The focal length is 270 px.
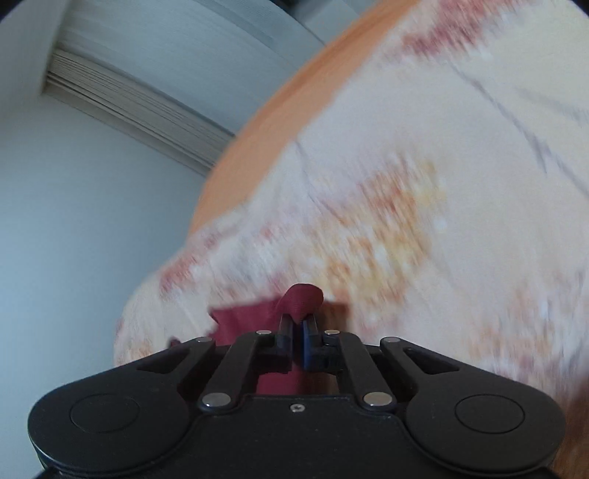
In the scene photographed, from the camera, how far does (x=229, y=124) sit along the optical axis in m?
2.16

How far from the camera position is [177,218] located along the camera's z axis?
208.2 centimetres

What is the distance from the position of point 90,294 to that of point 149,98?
162.0cm

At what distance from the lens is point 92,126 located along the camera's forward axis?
1757 mm

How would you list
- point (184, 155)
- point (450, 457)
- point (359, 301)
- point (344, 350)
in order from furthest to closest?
point (184, 155) → point (359, 301) → point (344, 350) → point (450, 457)

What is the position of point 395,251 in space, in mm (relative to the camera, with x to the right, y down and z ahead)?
(64, -1, 171)

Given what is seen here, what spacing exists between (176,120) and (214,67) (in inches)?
22.80

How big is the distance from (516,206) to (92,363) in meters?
1.81

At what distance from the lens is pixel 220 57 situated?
1646mm

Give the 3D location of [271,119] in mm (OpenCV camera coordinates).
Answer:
(-88, -458, 856)

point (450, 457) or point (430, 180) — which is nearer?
point (450, 457)

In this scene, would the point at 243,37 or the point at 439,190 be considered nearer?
the point at 439,190

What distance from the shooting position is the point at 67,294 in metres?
1.23

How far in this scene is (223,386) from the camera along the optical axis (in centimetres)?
6.1

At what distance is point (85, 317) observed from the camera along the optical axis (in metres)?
1.26

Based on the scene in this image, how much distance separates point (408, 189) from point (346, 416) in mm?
161

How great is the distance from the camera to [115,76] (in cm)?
155.6

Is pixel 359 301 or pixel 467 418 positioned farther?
pixel 359 301

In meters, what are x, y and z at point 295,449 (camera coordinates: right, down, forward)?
(0.000, 0.036, 0.042)

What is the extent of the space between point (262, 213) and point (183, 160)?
2.41 m

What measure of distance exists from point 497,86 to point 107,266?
1.98 metres

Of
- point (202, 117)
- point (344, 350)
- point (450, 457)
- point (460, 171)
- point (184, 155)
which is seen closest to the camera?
point (450, 457)

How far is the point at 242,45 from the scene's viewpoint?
1.58m
